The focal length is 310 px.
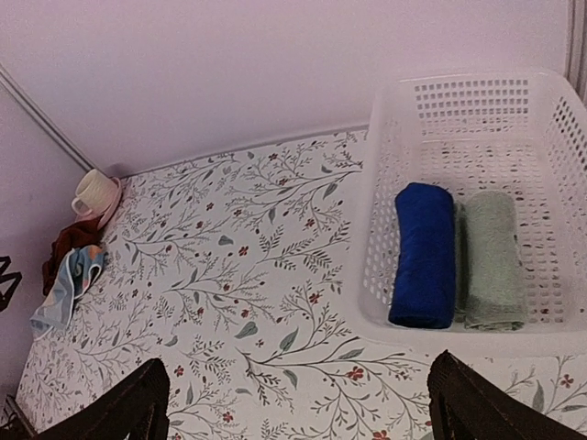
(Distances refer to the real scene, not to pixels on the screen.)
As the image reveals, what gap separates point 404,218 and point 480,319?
123 mm

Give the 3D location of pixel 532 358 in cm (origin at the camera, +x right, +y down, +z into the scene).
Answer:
(23.2, 13.8, 22.3)

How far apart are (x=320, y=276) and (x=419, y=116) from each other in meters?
0.263

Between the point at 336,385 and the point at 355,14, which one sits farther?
the point at 355,14

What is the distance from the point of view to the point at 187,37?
1.452ft

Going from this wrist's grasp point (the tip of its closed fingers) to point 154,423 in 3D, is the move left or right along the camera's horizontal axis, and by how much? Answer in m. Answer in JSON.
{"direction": "left", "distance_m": 0.047}

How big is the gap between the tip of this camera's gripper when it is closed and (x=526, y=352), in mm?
178

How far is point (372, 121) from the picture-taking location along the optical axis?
0.349 m

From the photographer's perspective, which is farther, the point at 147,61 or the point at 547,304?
the point at 147,61

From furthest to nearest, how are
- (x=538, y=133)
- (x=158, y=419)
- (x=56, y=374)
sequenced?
1. (x=56, y=374)
2. (x=538, y=133)
3. (x=158, y=419)

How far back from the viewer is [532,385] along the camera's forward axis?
20.8cm

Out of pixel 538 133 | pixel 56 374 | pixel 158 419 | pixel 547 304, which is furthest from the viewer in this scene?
pixel 56 374

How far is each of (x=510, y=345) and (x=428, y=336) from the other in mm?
62

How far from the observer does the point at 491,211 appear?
26.1cm

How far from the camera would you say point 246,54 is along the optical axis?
0.457 m

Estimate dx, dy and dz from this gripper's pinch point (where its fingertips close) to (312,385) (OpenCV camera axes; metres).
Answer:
(0.017, 0.128, 0.211)

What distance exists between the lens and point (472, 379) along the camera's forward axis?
0.070 m

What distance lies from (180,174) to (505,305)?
65.2 centimetres

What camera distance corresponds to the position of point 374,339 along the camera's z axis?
21.4 centimetres

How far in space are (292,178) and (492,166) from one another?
1.013ft

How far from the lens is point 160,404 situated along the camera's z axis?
85mm

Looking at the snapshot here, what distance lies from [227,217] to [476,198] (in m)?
0.379

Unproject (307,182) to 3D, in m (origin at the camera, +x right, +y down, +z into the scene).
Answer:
(0.020, -0.055, 0.486)

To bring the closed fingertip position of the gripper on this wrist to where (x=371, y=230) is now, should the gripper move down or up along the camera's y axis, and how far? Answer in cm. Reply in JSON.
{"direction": "up", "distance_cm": 4.1}

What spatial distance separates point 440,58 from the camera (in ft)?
1.261

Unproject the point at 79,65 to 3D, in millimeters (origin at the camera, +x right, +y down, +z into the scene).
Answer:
(-470, -332, 513)

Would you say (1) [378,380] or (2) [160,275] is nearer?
(1) [378,380]
